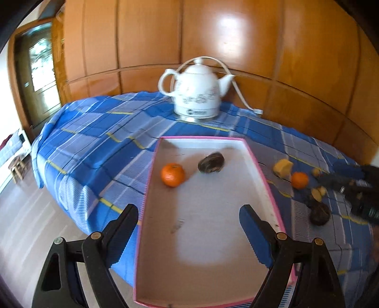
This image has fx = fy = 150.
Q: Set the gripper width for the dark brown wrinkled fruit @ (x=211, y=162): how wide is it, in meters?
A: Somewhere near 0.032 m.
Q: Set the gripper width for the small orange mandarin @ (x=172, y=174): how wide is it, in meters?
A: Somewhere near 0.039 m.
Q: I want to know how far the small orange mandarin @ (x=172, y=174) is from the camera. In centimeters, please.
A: Depth: 22.3 cm.
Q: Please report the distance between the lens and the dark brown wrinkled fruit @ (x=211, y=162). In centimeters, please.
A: Around 25.0 cm.
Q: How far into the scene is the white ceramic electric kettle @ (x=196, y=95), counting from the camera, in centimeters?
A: Looks like 37.4 cm.
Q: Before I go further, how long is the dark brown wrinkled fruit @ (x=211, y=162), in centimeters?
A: Best guess, 5.0 cm.
